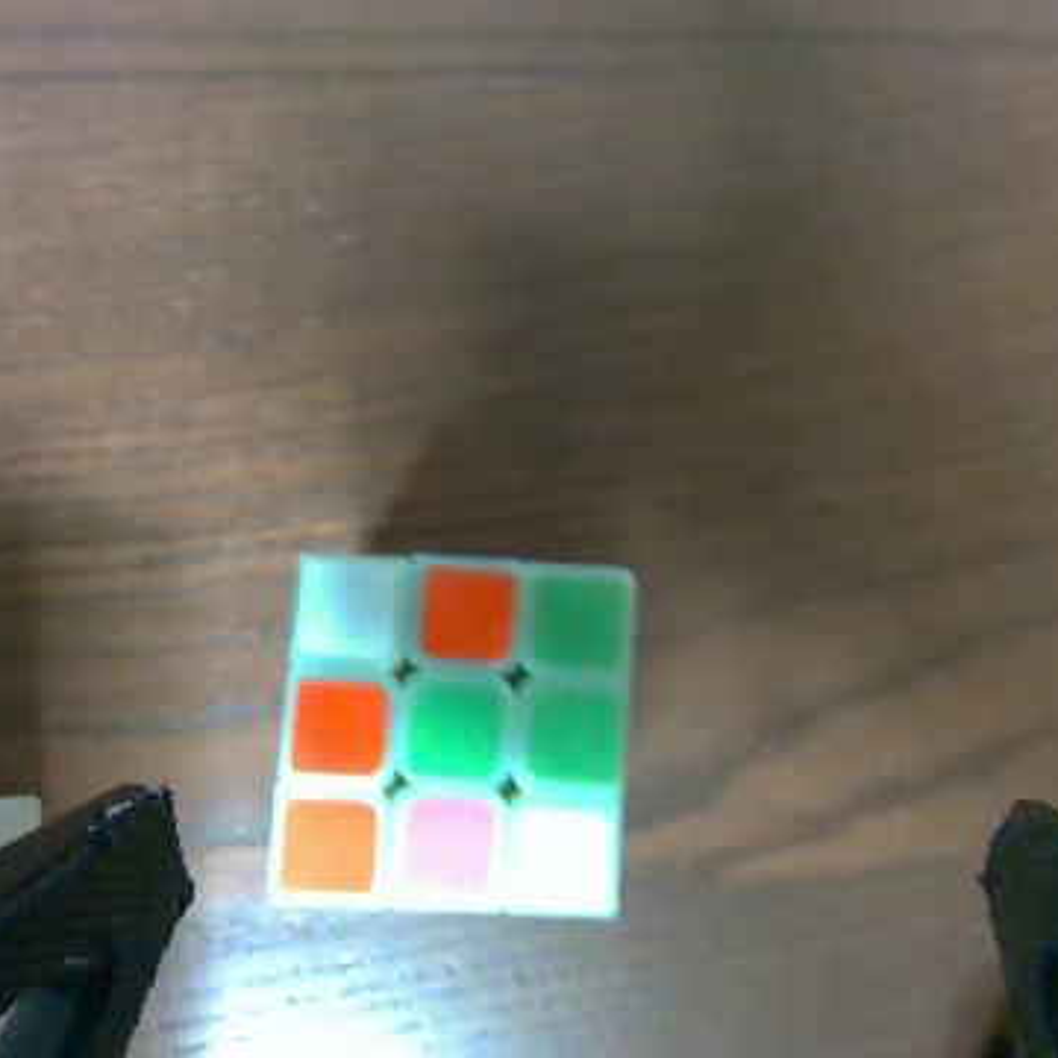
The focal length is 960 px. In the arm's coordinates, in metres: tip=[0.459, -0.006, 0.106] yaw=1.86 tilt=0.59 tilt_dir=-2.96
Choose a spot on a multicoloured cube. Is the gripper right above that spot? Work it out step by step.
Multicoloured cube: at (459, 656)
Going straight down, the gripper lands at: (546, 798)
Error right in the picture ~ -0.015 m
Error up in the picture ~ 0.023 m
Picture right, in the arm's axes = (cos(yaw), sin(yaw)) = (cos(1.86), sin(1.86)) = (-0.285, 0.958)
Picture up, in the arm's axes = (-sin(yaw), cos(yaw)) = (-0.958, -0.285)
Move = error right * picture right + error up * picture up = -0.015 * (-0.285, 0.958) + 0.023 * (-0.958, -0.285) = (-0.018, -0.021) m
New position = tip + move = (0.459, -0.006) + (-0.018, -0.021) = (0.441, -0.027) m
Length of the move = sqrt((-0.018)**2 + (-0.021)**2) = 0.028 m
Lined up (within 0.02 m)? 0.028 >= 0.02, so no
